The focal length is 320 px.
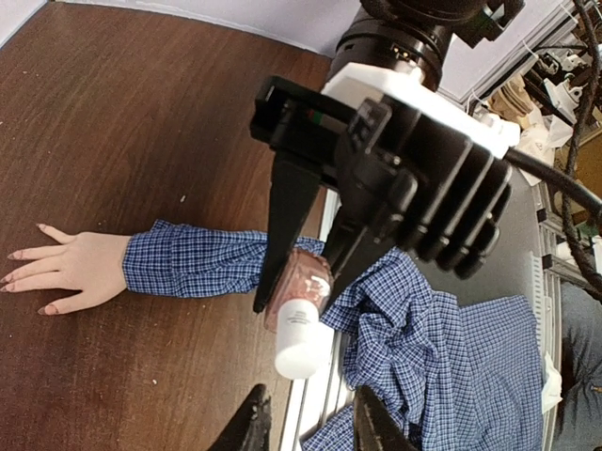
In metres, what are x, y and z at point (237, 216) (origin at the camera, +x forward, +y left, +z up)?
(0.393, 0.091, 0.023)

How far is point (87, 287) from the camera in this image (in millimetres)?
288

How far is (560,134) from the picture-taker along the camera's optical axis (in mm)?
527

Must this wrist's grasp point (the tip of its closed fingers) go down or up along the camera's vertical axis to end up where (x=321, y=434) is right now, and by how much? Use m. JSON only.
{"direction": "down", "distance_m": 0.178}

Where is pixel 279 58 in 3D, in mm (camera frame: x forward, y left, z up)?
(507, 53, 317)

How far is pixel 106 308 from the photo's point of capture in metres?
0.31

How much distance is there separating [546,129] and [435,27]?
0.71 meters

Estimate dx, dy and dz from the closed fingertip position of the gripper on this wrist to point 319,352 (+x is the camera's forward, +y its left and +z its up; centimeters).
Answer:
(0.6, -0.2, 1.4)

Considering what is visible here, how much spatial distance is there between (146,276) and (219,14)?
1.765ft

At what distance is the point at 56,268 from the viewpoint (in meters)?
0.28

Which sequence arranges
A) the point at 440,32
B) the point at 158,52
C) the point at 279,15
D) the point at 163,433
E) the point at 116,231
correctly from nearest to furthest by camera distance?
the point at 440,32, the point at 163,433, the point at 116,231, the point at 158,52, the point at 279,15

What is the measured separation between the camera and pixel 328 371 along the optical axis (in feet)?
1.19

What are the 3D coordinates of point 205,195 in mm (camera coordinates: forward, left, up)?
(388, 133, 50)

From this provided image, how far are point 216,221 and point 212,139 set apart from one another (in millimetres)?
123

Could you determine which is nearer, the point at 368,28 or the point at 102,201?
the point at 368,28

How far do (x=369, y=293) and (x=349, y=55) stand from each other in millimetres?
263

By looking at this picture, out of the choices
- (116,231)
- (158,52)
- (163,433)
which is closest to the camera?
(163,433)

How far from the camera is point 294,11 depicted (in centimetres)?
49.8

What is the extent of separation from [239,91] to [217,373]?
40.5cm

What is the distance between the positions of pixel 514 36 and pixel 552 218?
0.42 meters

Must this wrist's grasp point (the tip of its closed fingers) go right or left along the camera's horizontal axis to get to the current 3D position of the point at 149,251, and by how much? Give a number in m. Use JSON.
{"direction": "left", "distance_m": 0.165}

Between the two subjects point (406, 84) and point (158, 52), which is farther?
point (158, 52)

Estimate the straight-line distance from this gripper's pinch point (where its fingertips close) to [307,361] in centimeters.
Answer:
1.3

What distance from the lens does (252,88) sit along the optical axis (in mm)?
467

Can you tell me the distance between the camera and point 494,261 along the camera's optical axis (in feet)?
1.65

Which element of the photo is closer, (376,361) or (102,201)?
(376,361)

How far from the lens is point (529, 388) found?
1.426 feet
